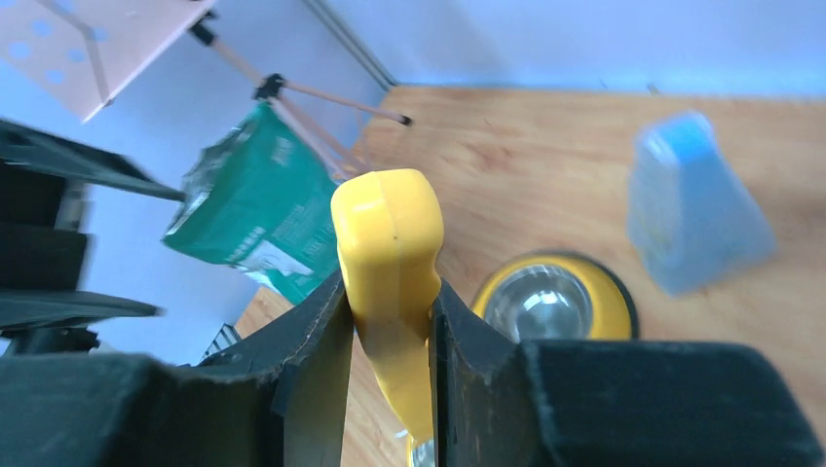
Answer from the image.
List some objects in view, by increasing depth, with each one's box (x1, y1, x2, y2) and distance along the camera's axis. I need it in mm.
light blue plastic bottle: [627, 112, 776, 296], 371 mm
green plastic bag: [163, 103, 338, 304], 456 mm
yellow pet bowl: [471, 251, 639, 342], 538 mm

